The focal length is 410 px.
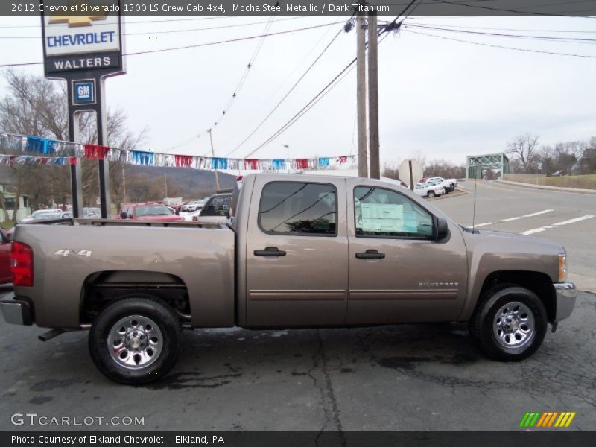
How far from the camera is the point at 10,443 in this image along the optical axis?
9.41 feet

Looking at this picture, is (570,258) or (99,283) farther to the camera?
(570,258)

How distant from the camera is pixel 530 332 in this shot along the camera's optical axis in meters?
4.24

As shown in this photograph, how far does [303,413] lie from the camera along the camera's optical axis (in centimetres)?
324

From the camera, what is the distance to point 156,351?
3.76m

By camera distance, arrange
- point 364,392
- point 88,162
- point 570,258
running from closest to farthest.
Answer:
1. point 364,392
2. point 570,258
3. point 88,162

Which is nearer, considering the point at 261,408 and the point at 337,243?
the point at 261,408

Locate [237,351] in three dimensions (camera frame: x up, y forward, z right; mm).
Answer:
(-1416, 4594, -673)

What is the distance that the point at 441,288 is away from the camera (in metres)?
4.06

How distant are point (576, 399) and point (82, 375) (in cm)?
442

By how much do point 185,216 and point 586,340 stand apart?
63.9 feet

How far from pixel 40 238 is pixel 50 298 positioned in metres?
0.53

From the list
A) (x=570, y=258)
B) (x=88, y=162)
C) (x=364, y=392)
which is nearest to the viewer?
(x=364, y=392)

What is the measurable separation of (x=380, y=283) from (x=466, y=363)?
1.26m

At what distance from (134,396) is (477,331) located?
330 centimetres

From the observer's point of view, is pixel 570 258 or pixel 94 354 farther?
pixel 570 258

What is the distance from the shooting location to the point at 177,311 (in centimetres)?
407

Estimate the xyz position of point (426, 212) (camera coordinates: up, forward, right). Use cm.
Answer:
(11, 414, 128)

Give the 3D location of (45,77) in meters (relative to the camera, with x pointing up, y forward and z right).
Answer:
(4.68, 13.27, -8.07)

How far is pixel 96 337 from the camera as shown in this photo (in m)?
3.61

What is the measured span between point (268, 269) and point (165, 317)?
1.01 metres

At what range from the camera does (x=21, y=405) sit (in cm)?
340

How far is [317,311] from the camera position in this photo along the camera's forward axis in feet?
13.0
